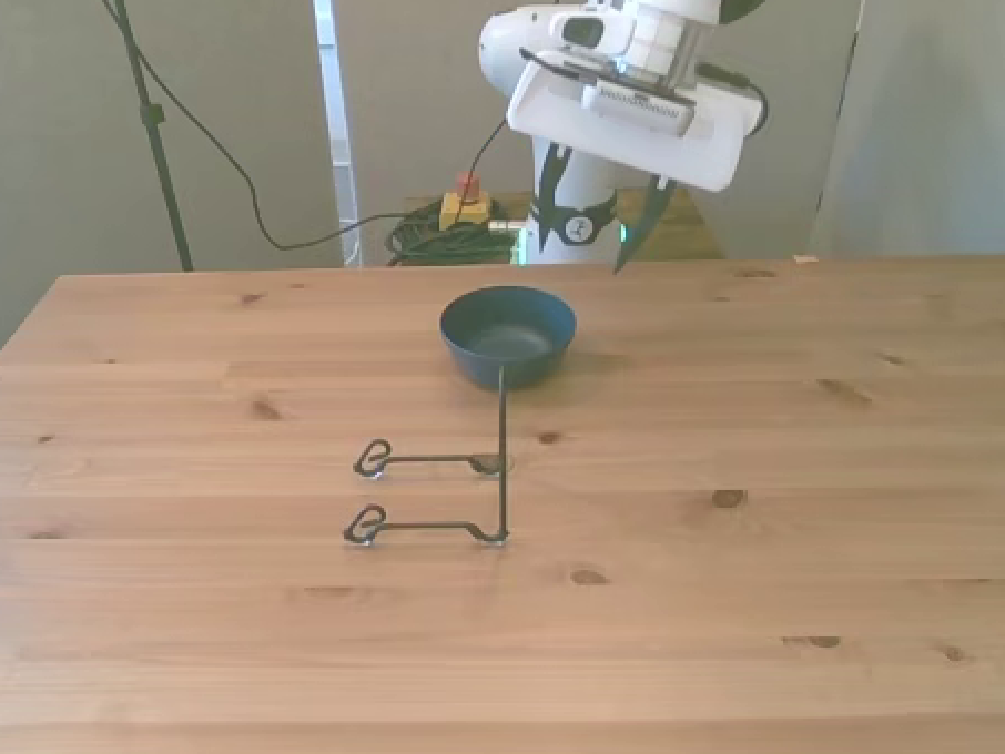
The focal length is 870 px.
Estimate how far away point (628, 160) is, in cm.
73.5
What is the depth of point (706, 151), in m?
0.721
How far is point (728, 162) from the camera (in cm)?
72.0
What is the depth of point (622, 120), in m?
0.724
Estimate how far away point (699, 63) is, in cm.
69.3
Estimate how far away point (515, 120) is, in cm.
73.9
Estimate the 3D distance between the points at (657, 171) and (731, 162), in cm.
5.9
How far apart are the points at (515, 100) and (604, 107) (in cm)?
7.4
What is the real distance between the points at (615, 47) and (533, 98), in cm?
8.0
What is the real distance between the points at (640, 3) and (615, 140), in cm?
11.1
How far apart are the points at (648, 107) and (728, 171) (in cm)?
8.5
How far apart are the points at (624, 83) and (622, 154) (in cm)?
6.0
